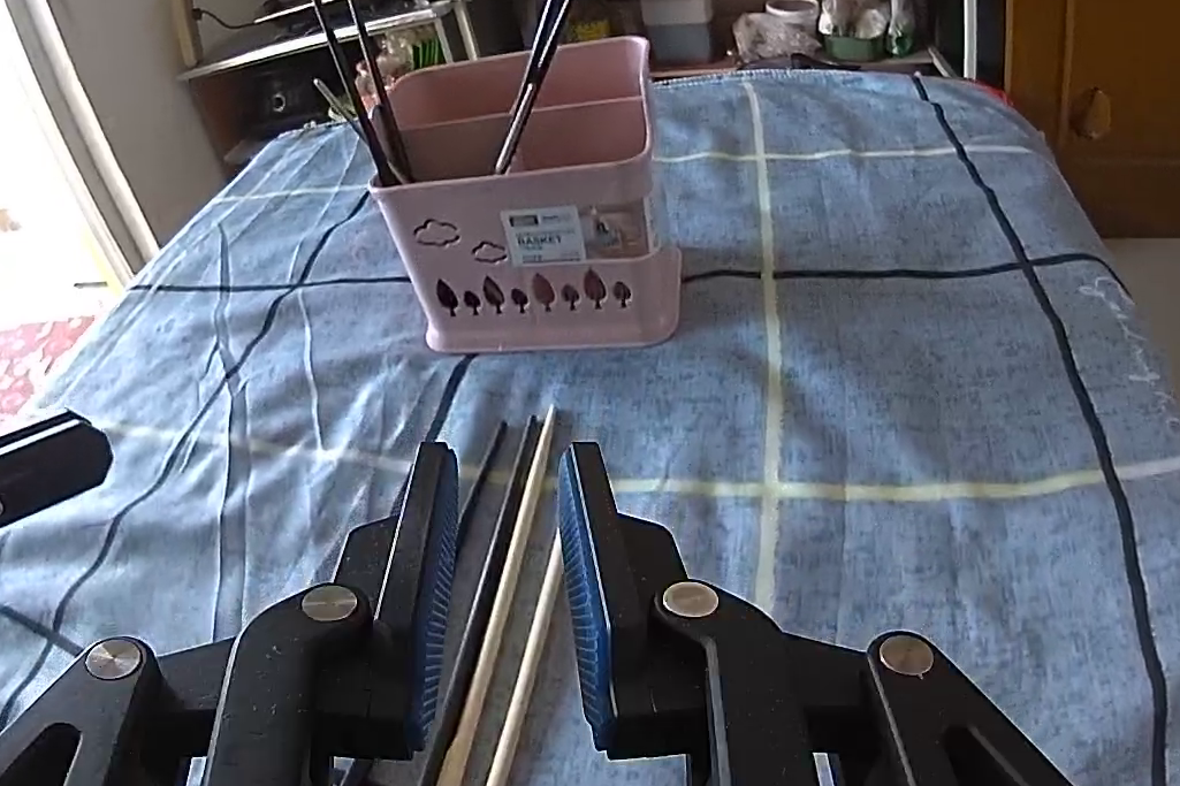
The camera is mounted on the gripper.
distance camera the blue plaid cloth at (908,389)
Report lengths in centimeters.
29.3 cm
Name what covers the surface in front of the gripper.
A blue cloth with dark and pale yellow lines
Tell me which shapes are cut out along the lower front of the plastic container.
A row of little trees
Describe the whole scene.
A black gripper with blue-lined jaws is open over several dark and light chopstick-like sticks lying on a blue checked cloth. Beyond them stands a pink divided plastic basket holding more thin sticks. Cluttered shelves, a brown wooden cabinet and a bright opening at the left are in the background.
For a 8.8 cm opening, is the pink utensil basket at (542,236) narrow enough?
no
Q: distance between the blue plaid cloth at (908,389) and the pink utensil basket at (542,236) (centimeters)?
19.7 cm
